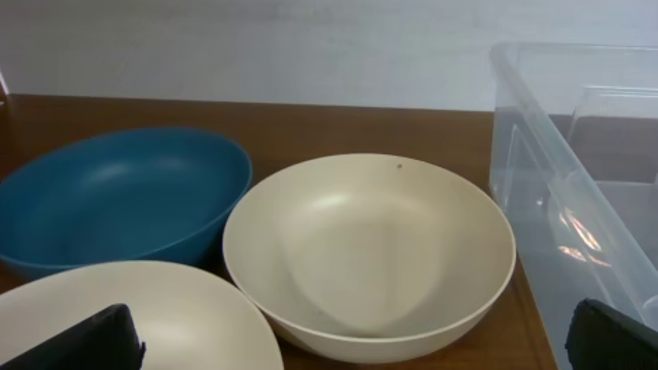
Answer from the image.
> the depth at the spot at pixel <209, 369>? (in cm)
26.4 cm
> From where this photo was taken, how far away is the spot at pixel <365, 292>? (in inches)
12.9 in
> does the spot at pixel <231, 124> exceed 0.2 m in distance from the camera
yes
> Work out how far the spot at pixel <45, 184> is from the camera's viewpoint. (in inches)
16.2 in
